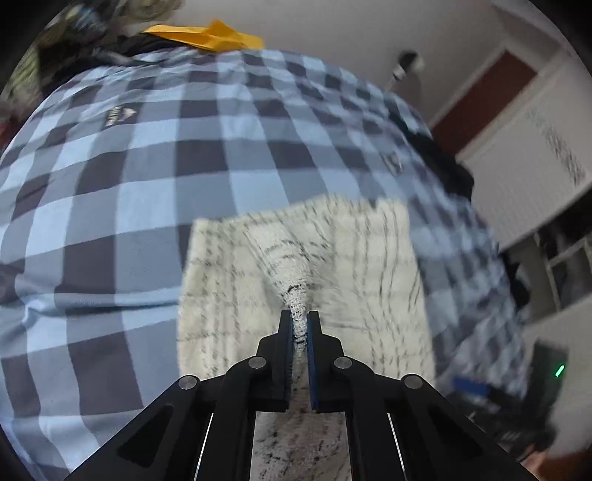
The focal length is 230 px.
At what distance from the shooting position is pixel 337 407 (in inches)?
2.43

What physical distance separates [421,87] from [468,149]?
94.4 cm

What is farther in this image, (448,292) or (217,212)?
(448,292)

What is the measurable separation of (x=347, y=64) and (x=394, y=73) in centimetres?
46.8

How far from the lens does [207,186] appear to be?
0.270 meters

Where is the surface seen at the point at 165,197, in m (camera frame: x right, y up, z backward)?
(-0.164, 0.072, -0.239)

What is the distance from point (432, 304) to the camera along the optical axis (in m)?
0.343

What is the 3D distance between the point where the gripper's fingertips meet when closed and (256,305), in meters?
0.080

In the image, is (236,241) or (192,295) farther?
(236,241)

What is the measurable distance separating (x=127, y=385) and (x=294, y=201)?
12.01 inches

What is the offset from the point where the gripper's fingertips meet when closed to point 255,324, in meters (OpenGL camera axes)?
(-0.039, -0.024, -0.059)

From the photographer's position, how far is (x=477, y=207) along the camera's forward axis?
1.433 meters

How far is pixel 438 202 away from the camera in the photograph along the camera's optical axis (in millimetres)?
548

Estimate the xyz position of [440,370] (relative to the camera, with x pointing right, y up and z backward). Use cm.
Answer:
(23.0, -18.7, -28.7)

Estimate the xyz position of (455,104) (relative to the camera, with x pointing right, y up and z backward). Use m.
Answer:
(1.853, 1.818, -1.786)

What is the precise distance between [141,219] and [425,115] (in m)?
3.000

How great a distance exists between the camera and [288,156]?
1.181ft

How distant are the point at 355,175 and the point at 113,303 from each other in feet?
1.413

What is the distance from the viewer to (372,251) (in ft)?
0.755

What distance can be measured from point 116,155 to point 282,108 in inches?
13.81

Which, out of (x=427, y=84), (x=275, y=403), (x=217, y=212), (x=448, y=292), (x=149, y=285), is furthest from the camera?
(x=427, y=84)

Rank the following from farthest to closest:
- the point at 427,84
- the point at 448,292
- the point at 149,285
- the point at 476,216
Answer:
the point at 427,84, the point at 476,216, the point at 448,292, the point at 149,285

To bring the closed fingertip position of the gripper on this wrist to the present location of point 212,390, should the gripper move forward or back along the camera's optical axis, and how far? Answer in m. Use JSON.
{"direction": "back", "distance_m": 0.070}

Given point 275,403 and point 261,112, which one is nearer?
point 275,403

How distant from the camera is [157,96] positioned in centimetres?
30.3

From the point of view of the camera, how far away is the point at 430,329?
0.315m

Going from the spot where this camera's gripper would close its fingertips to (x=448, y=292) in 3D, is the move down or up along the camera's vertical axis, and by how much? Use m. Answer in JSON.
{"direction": "down", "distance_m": 0.037}
